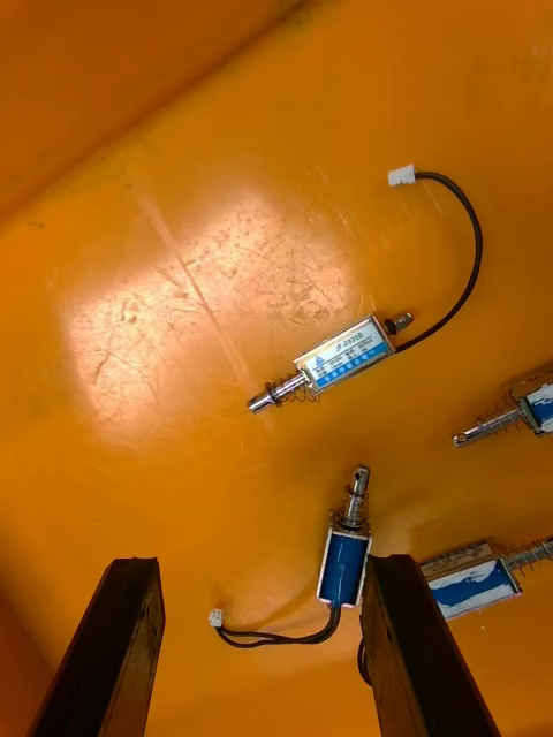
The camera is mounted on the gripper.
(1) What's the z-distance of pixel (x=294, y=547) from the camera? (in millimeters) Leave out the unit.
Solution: 175
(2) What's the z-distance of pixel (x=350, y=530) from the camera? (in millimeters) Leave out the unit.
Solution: 159
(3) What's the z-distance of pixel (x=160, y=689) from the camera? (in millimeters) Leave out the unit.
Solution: 199
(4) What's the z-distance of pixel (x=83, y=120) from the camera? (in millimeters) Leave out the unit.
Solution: 144
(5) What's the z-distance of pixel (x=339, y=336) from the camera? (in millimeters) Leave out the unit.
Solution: 143
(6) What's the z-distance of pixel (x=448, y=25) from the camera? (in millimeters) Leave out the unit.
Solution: 135
